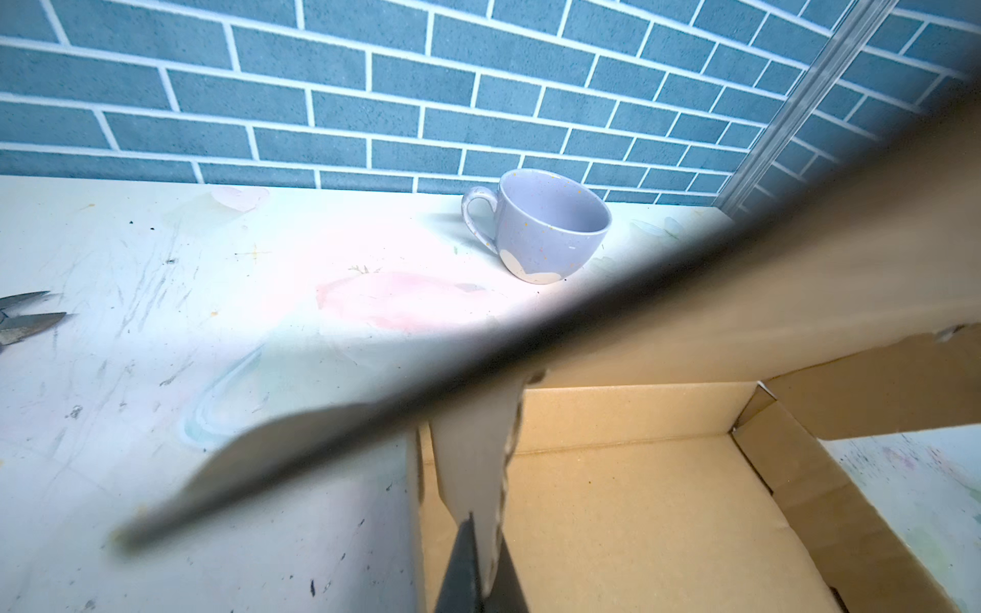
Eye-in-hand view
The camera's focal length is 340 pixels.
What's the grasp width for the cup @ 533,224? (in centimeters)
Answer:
Probably around 11.9 centimeters.
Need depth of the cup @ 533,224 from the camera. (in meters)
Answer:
Its depth is about 0.318 meters.
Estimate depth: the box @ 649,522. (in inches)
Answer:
I'd estimate 8.8 inches.
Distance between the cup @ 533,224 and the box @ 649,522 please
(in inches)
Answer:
Around 9.3 inches.
